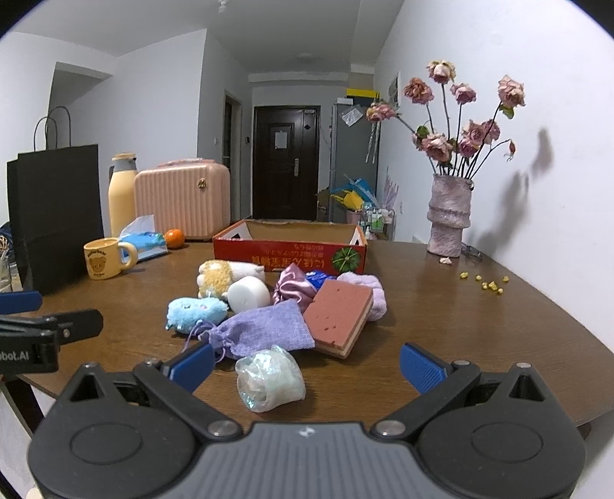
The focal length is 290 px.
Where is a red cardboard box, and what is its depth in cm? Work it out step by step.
Position in the image: (331, 248)
Opposite edges: (213, 241), (366, 251)
Apparent span = √((366 − 213)² + (251 − 241)²) = 153 px
Physical span ≈ 32.7 cm
Distance = focal length × physical span / apparent span = 290 × 32.7 / 153 = 62.0 cm
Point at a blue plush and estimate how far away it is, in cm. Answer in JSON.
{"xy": [186, 312], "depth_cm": 36.1}
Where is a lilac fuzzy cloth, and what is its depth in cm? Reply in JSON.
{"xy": [378, 309], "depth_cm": 40.8}
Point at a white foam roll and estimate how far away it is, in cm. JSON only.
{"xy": [248, 293], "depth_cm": 40.3}
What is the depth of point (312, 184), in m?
4.937
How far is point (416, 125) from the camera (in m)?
1.661
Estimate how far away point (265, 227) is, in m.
0.808
